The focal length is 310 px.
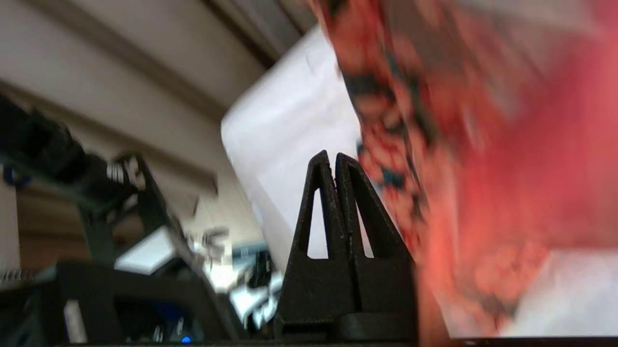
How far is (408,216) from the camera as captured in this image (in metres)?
0.555

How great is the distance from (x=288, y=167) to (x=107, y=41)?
2.128 ft

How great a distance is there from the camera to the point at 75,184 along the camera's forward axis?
1.703 feet

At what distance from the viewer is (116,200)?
0.593m

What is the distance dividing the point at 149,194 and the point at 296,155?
12.54 inches

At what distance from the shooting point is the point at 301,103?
0.760 m

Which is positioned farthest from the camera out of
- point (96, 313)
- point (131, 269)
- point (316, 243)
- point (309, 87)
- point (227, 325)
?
point (309, 87)

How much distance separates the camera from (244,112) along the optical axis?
837 millimetres

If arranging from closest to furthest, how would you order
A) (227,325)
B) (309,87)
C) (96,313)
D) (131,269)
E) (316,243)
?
1. (96,313)
2. (131,269)
3. (227,325)
4. (316,243)
5. (309,87)

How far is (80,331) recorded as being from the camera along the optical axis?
25.9 centimetres

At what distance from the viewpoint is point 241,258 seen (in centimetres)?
135.7

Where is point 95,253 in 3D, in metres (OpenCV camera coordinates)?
(-0.389, 0.146, 0.560)

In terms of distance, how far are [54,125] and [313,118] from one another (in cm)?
48.0

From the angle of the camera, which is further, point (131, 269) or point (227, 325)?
point (227, 325)

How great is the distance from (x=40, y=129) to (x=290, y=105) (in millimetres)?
488

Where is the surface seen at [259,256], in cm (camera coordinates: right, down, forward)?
(-18.4, 30.8, 114.9)

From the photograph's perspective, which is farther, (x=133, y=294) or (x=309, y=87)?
(x=309, y=87)

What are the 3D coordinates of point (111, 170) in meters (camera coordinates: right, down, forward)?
(-0.370, -0.006, 0.576)

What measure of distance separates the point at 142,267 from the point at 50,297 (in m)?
0.266

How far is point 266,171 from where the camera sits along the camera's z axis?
0.769 m

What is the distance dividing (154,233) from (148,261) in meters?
0.052

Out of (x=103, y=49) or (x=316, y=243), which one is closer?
(x=316, y=243)

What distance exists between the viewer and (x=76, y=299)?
27.6 cm
